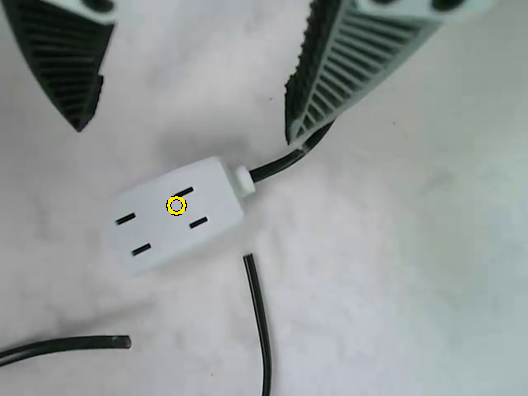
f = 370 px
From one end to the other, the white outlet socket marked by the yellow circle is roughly 5.4 cm.
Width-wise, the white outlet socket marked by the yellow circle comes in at 2.8 cm.
